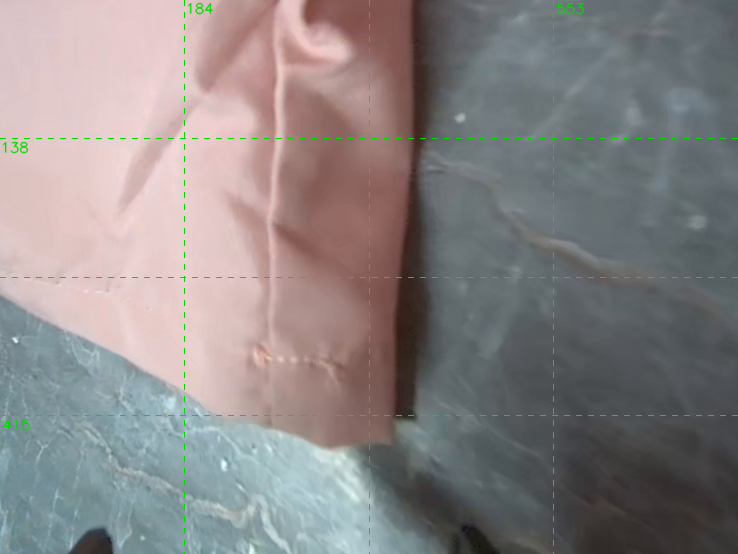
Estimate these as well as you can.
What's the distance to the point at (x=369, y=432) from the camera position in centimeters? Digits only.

12.4

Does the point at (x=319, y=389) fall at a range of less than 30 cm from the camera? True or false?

true

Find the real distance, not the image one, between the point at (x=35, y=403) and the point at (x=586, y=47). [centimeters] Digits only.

17.6

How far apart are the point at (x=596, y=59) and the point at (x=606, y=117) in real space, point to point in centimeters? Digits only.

1.1

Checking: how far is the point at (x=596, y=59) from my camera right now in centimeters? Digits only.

12.1

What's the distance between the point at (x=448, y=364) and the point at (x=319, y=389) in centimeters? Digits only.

3.1

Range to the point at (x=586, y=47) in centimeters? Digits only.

12.2

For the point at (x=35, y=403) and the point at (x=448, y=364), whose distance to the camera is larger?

point at (x=35, y=403)

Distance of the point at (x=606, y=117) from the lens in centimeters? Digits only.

12.1

